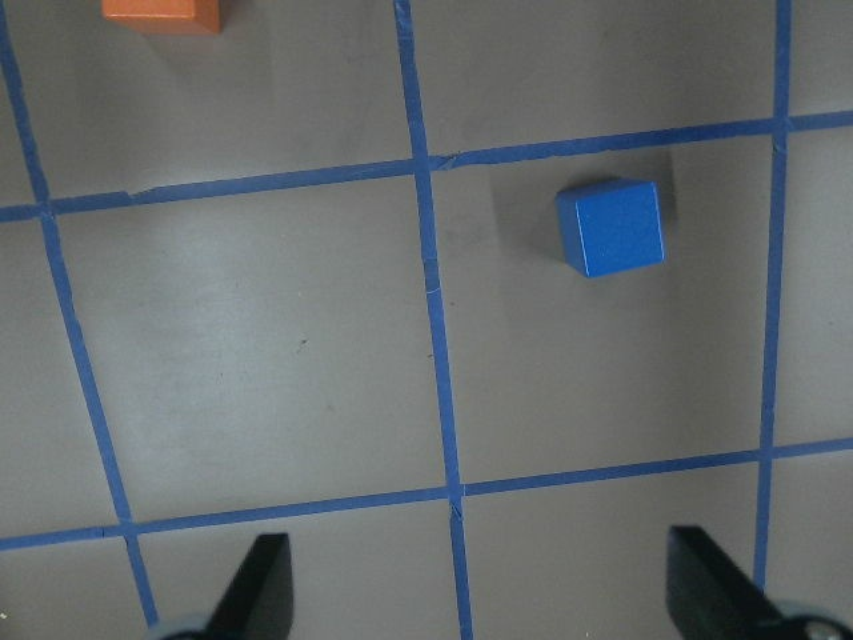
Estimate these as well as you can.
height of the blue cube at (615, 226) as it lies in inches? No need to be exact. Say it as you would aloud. two inches
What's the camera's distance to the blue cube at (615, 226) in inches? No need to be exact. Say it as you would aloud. fourteen inches
